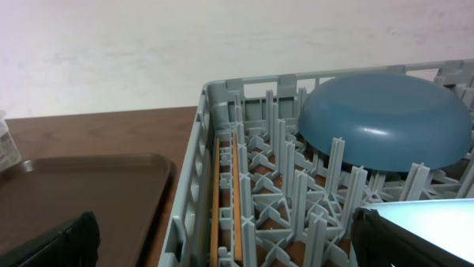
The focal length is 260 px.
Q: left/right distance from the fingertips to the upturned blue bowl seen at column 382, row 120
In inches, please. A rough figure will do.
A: Right by 7in
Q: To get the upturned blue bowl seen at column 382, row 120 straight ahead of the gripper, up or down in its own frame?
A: Down
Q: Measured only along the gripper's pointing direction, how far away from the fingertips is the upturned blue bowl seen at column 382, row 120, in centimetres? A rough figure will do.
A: Roughly 20cm
